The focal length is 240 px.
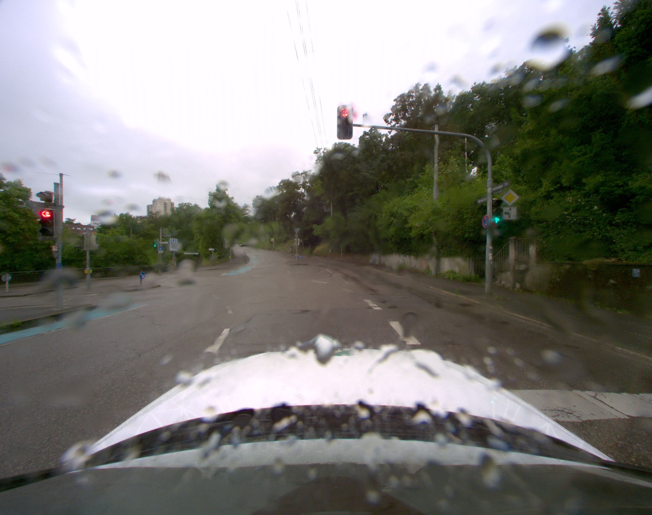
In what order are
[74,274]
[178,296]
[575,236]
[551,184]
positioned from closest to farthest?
[575,236] < [551,184] < [178,296] < [74,274]

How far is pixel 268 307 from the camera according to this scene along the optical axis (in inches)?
294

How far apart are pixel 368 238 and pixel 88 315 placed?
75.2 feet

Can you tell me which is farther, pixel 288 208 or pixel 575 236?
pixel 288 208

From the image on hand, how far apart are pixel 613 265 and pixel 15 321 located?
1517cm

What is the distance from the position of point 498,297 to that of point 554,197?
11.7 feet

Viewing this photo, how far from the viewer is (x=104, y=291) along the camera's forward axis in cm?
1244

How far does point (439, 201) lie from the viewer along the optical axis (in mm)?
14908

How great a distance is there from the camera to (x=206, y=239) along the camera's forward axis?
3286 cm

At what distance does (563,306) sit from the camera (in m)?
6.61

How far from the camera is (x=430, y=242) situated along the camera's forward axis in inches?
646

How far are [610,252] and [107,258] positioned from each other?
108 feet

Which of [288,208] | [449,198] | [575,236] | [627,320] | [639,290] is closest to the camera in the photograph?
[627,320]

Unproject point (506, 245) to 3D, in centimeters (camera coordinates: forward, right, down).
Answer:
(992, 716, -45)

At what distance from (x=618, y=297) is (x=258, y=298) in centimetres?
1025

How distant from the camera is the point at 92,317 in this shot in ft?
22.7

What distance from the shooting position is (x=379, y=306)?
7405 millimetres

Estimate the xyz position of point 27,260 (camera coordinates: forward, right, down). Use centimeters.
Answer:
(2127, -2646, 42)

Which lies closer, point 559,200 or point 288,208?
point 559,200

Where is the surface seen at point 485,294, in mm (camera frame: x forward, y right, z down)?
(8242, 5246, 1287)

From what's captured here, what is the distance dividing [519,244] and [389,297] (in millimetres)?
5451

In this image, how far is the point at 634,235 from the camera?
5.97m
